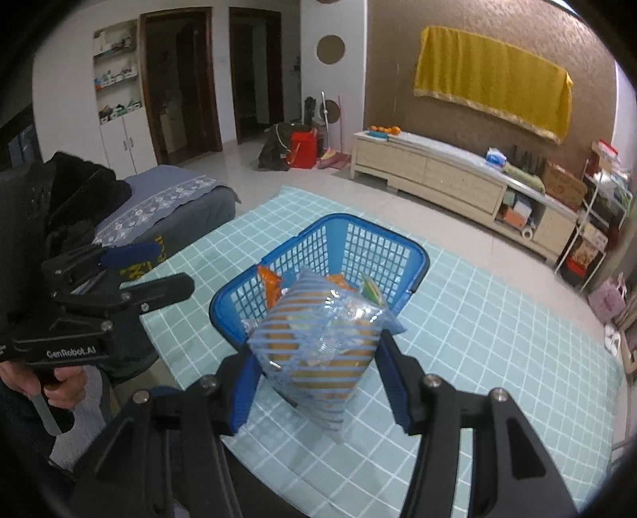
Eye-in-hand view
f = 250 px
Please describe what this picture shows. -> The picture shows a living room in which black gripper jaws reach towards a striped package at a blue plastic basket on a table with a checked cover, with a long low cabinet and a wall-mounted object draped in yellow cloth in the background.
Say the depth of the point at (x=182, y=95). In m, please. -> 2.35 metres
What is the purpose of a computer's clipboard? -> It temporarily stores copied or cut data so that the data can be pasted elsewhere.
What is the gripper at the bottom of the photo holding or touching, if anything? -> A clear plastic package with orange stripes
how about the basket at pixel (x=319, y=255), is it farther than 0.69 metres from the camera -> No
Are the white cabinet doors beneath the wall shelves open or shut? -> The white cabinet doors are shut.
